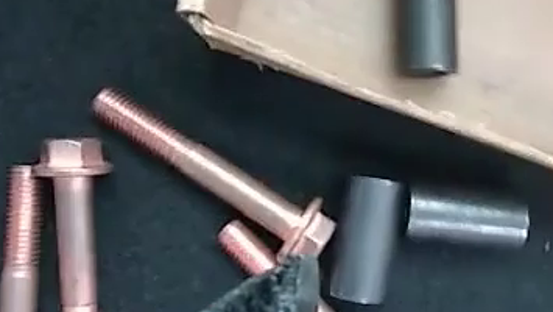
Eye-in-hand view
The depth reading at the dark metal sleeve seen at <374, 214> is 19cm.
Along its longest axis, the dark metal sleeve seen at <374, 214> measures 3cm.
